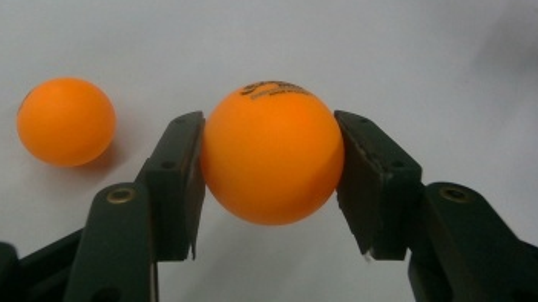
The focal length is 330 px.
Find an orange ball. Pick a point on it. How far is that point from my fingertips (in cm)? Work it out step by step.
Where the fingertips would meet: pixel (264, 140), depth ≈ 11.4 cm
Orange ball: pixel (273, 144), depth ≈ 6.8 cm
Ahead = object depth − fingertip depth = 6.8 − 11.4 = -4.6 cm
Right of the fingertips ≈ -0.2 cm
Down from the fingertips ≈ -0.2 cm
Straight-line distance = √(ahead² + right² + down²) = √((-4.6)² + (-0.2)² + (-0.2)²) = 4.6 cm
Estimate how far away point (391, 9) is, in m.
0.270
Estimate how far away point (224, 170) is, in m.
0.074
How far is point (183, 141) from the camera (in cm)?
8.2
